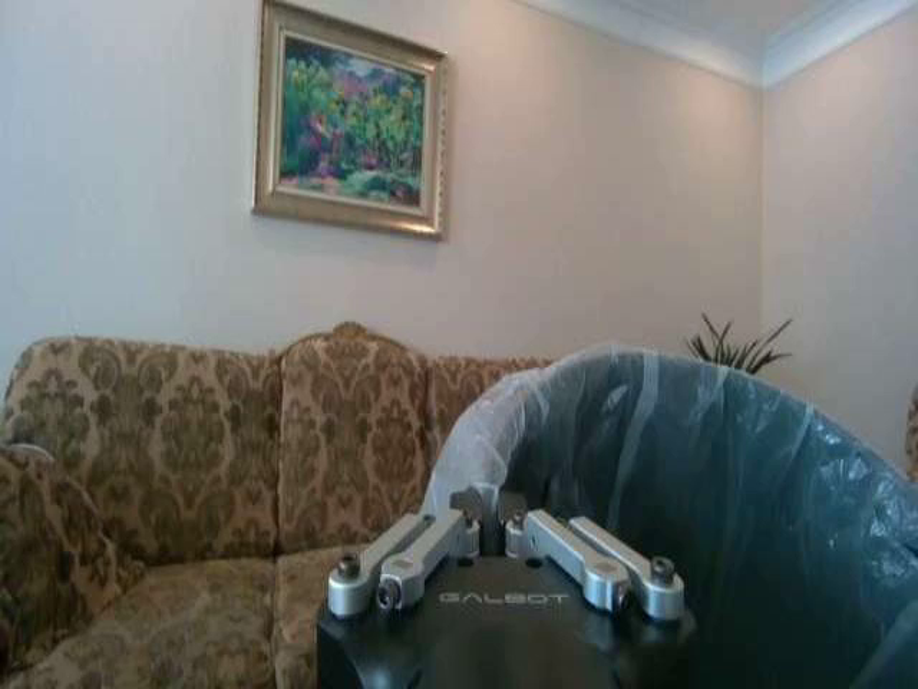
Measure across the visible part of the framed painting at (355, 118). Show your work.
Real size ≈ 78.6 cm
Edges: (257, 114), (445, 123)
Apparent size = √((445 - 257)² + (123 - 114)²) = 188 px
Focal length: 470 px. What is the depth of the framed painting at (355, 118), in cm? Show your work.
Distance = focal length · real size / apparent size = 470 · 78.6 / 188 = 196.5 cm
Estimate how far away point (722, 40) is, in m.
2.853
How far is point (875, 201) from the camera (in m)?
2.403
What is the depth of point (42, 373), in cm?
132.4
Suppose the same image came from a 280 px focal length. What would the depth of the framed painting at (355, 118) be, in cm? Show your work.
Distance = focal length · real size / apparent size = 280 · 78.6 / 188 = 117.1 cm
